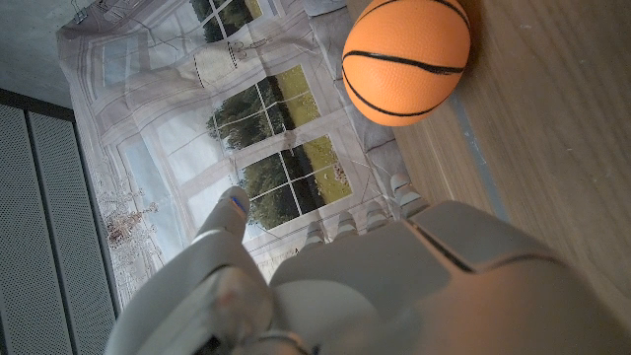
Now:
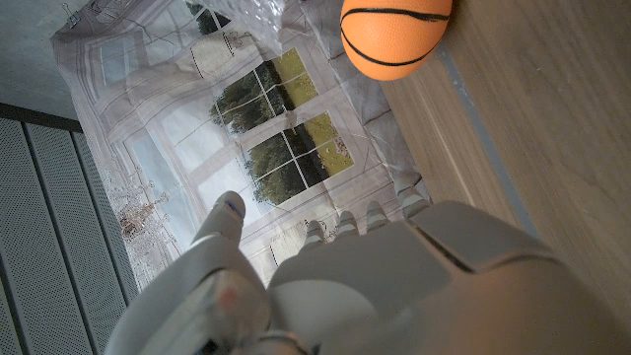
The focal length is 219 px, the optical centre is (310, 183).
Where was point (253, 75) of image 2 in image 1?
[255, 89]
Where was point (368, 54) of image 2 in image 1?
[369, 101]
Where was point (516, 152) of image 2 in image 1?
[532, 227]
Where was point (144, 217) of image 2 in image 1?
[131, 225]
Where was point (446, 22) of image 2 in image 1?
[460, 74]
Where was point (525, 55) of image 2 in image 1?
[553, 130]
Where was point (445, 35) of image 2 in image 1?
[458, 86]
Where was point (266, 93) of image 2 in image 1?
[267, 109]
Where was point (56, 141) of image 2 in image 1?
[59, 133]
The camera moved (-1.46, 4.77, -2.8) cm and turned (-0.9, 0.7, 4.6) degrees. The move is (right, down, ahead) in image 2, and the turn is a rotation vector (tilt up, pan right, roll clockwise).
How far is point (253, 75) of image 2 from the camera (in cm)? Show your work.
In image 1: (255, 89)
Lens distortion: small, but non-square pixels can throw off triangulation
Estimated depth ≈ 58.7 cm
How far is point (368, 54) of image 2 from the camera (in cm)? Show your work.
In image 1: (369, 101)
Lens distortion: small, but non-square pixels can throw off triangulation
Estimated depth ≈ 23.6 cm
